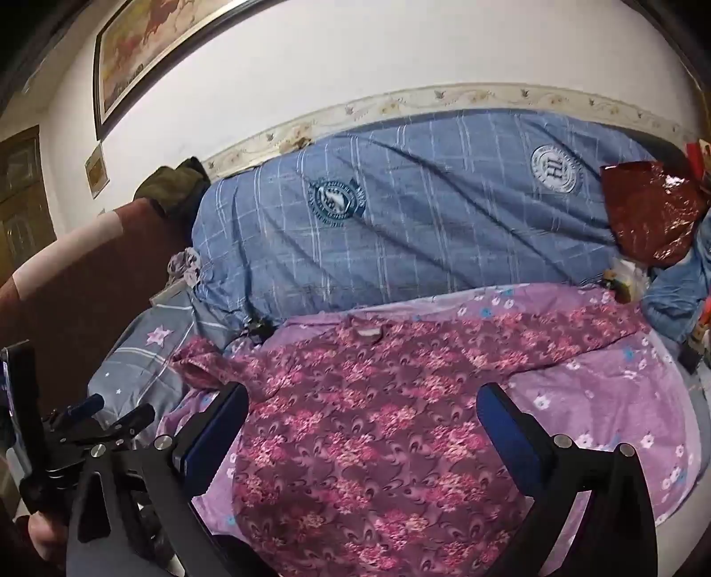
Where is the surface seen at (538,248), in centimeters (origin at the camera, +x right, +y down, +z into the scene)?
(36.5, -11.3, 46.7)

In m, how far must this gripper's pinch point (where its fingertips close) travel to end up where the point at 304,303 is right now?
0.53

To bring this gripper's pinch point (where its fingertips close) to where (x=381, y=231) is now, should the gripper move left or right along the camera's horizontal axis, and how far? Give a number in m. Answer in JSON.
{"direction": "right", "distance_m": 0.044}

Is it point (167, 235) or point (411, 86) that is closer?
point (411, 86)

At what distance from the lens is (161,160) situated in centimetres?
91.5

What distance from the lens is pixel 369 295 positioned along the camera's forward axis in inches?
24.28

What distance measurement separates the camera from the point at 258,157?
87.0cm

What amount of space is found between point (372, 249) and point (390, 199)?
115 mm

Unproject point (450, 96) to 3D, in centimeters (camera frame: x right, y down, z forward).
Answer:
(27.7, -63.8, 63.1)

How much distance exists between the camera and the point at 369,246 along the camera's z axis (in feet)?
1.93

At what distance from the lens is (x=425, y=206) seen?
0.53 meters

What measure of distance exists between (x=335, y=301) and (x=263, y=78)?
34.01 inches

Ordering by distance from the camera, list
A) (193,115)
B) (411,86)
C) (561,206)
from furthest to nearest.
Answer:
(193,115) > (411,86) > (561,206)

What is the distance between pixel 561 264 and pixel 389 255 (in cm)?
37.0

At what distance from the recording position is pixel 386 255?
57.9 centimetres

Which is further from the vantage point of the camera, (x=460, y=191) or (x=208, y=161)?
(x=208, y=161)

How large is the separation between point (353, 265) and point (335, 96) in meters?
0.61

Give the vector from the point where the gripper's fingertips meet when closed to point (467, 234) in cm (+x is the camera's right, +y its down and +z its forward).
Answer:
(21.9, -18.0, 39.5)

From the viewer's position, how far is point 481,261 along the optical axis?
52.2cm

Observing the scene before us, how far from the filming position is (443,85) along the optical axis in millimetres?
613

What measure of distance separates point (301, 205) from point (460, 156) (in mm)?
378

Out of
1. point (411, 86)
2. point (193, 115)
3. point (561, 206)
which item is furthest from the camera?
point (193, 115)

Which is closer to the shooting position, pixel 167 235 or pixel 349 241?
pixel 349 241

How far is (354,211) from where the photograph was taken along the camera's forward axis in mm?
575

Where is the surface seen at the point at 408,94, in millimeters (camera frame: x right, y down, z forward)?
(148, -652, 658)

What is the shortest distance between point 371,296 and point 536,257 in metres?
0.37
